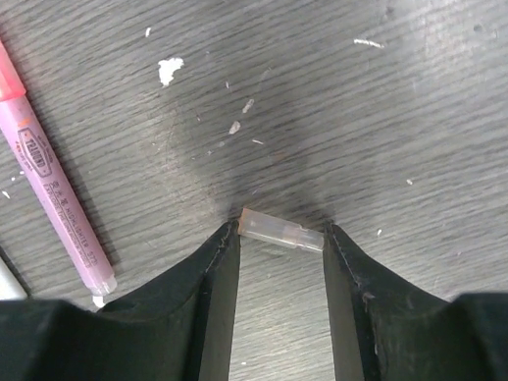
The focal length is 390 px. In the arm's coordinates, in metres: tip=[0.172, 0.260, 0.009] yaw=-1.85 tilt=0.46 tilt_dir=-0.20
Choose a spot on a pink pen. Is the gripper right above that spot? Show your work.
Pink pen: pixel (1, 90)
Going straight down, the gripper lands at: (279, 230)
Offset right in the picture ≈ -0.087 m
Offset up in the picture ≈ 0.055 m
Picture right, in the arm's axes = (cos(yaw), sin(yaw)) = (cos(-1.85), sin(-1.85)) = (-0.276, -0.961)
Picture up, in the arm's axes = (-sin(yaw), cos(yaw)) = (0.961, -0.276)
Move = offset right × picture right + offset up × picture up = -0.087 × (-0.276, -0.961) + 0.055 × (0.961, -0.276) = (0.077, 0.068) m
New position = tip + move = (0.172, 0.260) + (0.077, 0.068) = (0.249, 0.328) m
Distance to move = √(0.077² + 0.068²) = 0.103 m
Lined up (within 0.02 m)? 0.103 ≥ 0.02, so no
